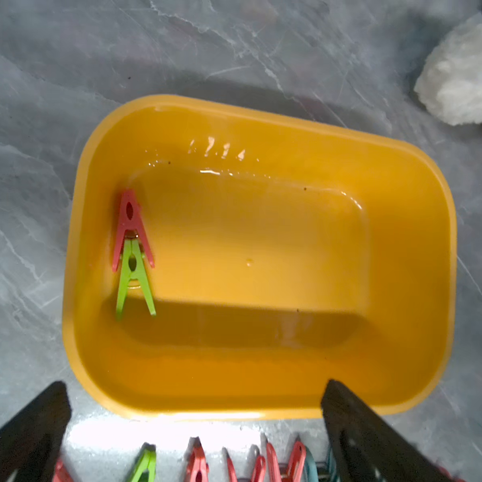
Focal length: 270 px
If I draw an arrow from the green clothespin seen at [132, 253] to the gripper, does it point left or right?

Right

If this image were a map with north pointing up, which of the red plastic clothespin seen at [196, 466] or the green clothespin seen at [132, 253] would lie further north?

The green clothespin

